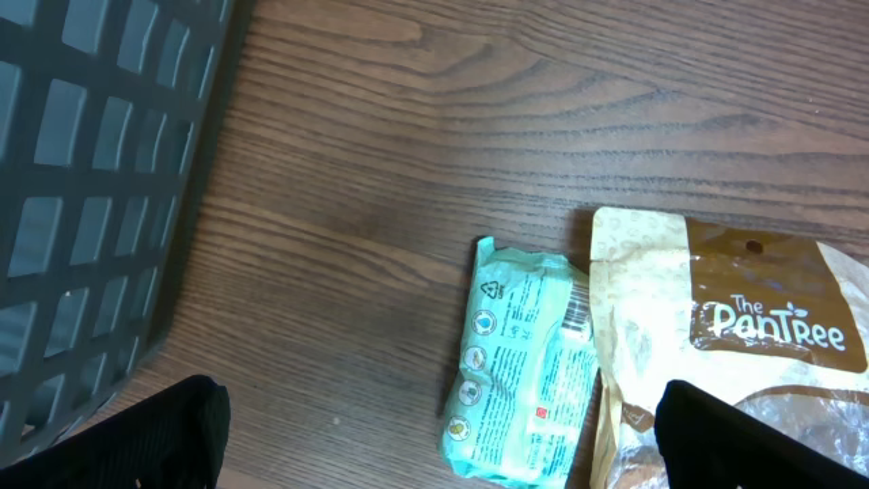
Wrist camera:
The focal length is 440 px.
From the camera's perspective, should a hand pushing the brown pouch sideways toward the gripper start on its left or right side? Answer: right
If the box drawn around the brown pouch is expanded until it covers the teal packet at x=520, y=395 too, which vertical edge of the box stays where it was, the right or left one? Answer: right
